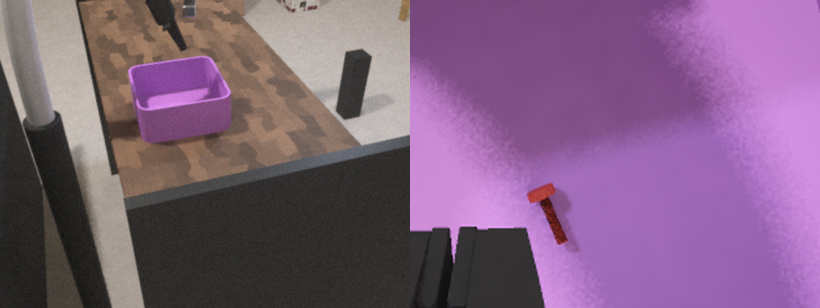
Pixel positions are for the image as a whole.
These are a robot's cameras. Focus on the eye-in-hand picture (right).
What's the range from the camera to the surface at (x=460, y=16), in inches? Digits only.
8.7
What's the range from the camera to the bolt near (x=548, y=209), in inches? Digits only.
8.8
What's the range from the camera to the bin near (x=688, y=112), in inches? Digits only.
9.4
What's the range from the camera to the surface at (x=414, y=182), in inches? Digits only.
8.7
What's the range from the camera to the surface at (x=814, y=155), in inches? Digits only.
9.8
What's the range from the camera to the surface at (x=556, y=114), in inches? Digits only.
9.1
